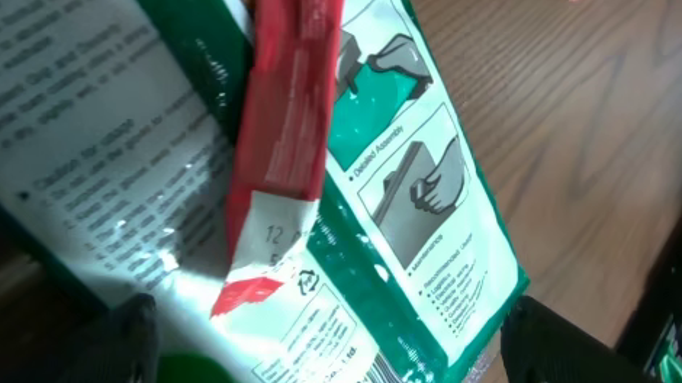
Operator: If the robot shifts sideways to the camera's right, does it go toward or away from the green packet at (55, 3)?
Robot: away from
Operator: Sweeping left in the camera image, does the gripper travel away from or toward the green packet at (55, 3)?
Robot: toward
